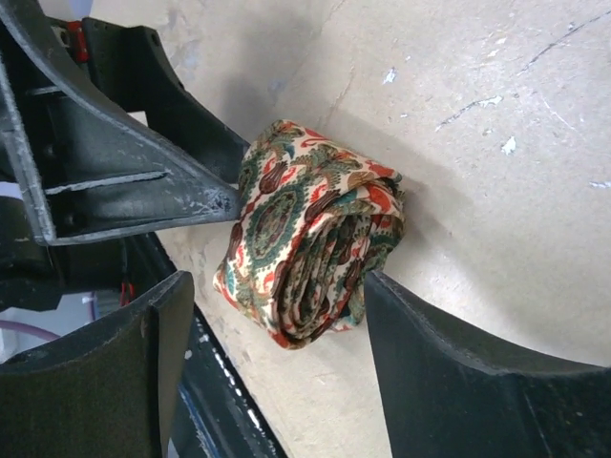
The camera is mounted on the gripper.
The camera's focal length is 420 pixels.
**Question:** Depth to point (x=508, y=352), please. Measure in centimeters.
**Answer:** roughly 7.8 centimetres

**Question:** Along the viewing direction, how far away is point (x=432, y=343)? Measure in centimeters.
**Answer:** roughly 8.3 centimetres

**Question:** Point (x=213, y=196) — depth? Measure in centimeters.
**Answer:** roughly 17.6 centimetres

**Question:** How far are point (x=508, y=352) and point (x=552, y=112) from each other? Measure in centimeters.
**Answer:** roughly 13.0 centimetres

